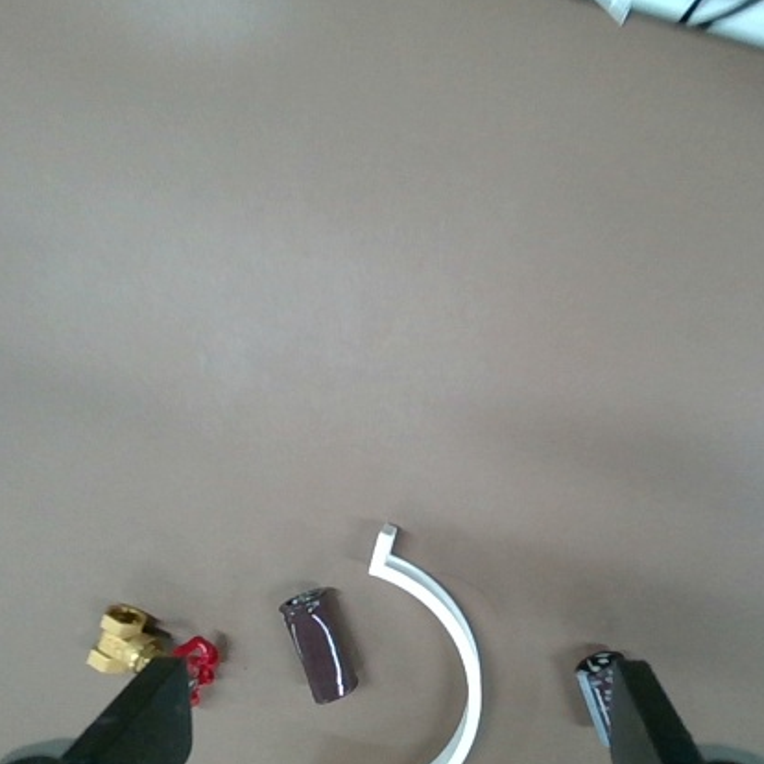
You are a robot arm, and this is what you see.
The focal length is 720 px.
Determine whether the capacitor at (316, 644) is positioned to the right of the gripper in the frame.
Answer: no
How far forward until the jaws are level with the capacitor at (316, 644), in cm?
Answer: About 24.8 cm along the axis.
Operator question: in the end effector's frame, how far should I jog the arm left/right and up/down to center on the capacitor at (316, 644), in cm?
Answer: Move 6.6 cm to the left and 8.7 cm down.
